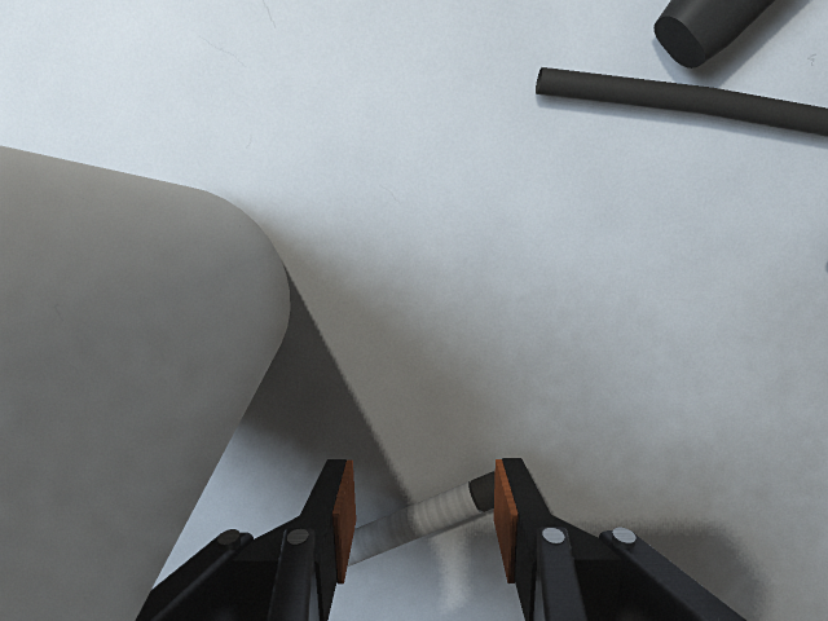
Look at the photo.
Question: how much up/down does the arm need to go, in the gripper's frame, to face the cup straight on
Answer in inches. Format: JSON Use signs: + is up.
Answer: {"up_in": 2.6}

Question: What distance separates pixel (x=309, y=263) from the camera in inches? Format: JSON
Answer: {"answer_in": 5.3}

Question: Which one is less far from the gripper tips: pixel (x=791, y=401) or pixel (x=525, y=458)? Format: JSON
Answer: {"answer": "pixel (x=525, y=458)"}

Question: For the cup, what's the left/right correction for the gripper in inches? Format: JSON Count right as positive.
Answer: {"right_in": -1.4}

